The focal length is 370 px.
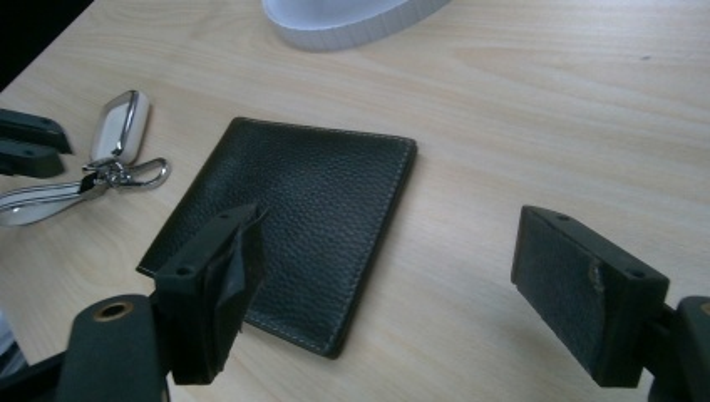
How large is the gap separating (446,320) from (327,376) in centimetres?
5.0

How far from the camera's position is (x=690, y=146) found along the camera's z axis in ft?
0.426

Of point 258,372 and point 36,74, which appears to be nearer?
point 258,372

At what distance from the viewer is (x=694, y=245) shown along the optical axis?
0.116m

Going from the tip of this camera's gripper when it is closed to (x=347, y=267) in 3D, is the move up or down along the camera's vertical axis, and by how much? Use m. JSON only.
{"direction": "down", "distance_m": 0.020}

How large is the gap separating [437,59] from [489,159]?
0.071 m

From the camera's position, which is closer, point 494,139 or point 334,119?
point 494,139

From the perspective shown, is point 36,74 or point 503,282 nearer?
point 503,282

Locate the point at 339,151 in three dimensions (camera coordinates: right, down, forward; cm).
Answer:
(-0.7, -2.4, 17.7)

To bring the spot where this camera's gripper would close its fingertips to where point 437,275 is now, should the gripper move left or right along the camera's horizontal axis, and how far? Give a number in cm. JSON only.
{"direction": "right", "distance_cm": 2.4}

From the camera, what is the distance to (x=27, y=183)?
30.3 centimetres

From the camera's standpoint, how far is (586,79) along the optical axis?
0.157 metres

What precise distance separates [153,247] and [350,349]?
11.8 centimetres

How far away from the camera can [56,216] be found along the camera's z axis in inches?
10.33

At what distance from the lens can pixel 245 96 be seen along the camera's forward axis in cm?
24.6

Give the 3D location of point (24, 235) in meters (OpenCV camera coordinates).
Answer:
(-0.242, 0.025, 0.266)

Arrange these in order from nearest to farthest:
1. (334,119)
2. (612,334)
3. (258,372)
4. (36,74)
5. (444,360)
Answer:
(612,334)
(444,360)
(258,372)
(334,119)
(36,74)

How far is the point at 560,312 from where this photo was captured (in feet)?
0.260

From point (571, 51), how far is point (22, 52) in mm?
767

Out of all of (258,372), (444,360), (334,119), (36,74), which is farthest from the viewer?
(36,74)

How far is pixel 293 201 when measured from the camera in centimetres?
17.2

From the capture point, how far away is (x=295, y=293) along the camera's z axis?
149mm

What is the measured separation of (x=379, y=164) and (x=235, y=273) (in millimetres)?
99

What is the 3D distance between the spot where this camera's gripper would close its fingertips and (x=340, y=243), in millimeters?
44

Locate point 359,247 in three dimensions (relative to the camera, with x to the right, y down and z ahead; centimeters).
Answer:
(0.2, 1.9, 14.9)

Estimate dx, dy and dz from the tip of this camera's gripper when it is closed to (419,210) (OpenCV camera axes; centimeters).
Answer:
(1.9, -0.2, 4.6)

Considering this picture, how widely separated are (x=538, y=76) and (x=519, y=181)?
0.056 metres
